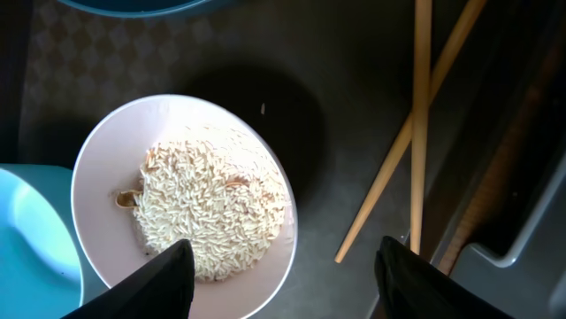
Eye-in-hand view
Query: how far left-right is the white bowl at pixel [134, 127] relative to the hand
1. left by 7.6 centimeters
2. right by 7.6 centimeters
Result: 1
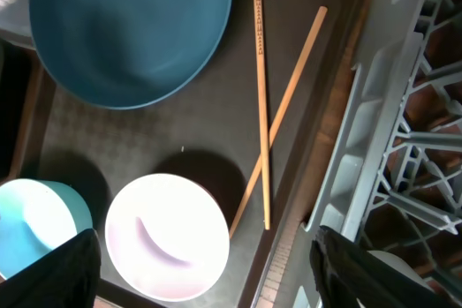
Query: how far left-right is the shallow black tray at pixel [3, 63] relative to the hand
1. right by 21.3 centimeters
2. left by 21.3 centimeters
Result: 2
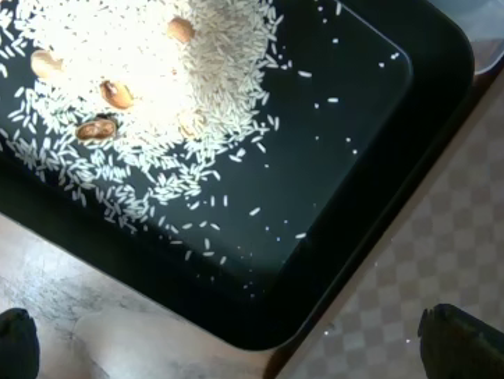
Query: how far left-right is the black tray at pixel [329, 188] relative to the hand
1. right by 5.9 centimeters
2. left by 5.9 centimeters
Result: 1
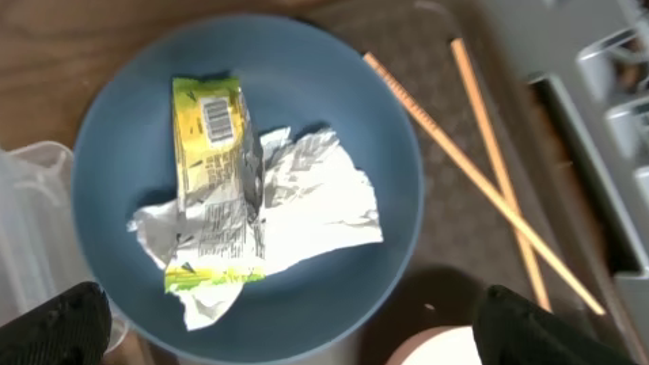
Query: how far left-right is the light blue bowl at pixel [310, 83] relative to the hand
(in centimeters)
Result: right by 1.3 centimeters
